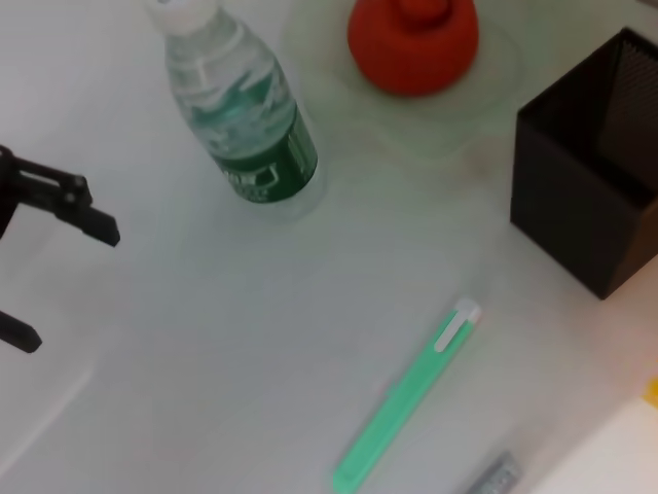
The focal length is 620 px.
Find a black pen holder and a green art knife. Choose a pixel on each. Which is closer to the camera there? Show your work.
Black pen holder: pixel (596, 206), depth: about 28.4 cm
Green art knife: pixel (408, 395), depth: about 34.4 cm
Compare the depths: 28.4 < 34.4
Closer to the camera: black pen holder
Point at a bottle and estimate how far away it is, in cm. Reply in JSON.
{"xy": [239, 117], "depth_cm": 31.6}
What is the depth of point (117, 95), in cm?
49.0
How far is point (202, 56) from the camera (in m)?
0.29
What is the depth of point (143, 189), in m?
0.45
